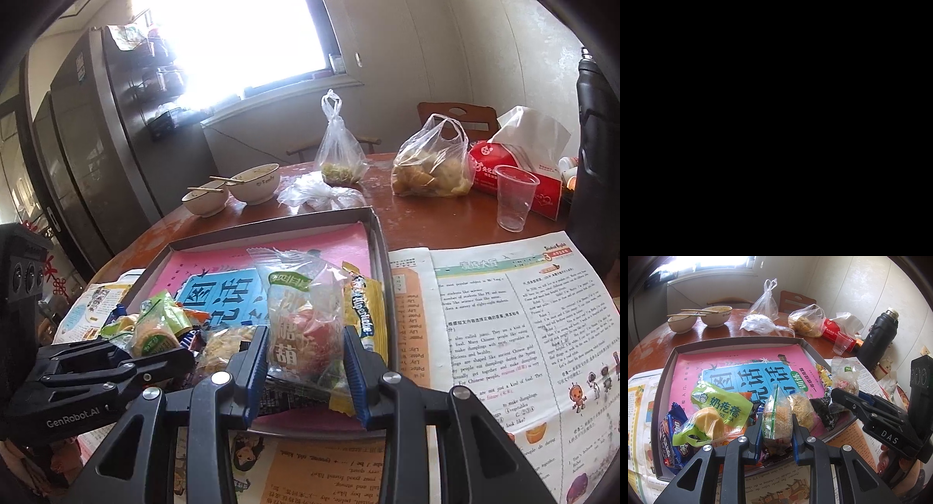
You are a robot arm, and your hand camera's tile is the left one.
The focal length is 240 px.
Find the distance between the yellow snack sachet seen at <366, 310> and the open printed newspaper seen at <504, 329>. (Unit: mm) 126
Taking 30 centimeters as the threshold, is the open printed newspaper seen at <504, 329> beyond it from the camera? No.
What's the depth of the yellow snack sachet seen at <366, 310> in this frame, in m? 0.136
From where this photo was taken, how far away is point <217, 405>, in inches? 2.5
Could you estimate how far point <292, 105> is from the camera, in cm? 102.4
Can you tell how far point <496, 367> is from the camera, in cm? 12.0
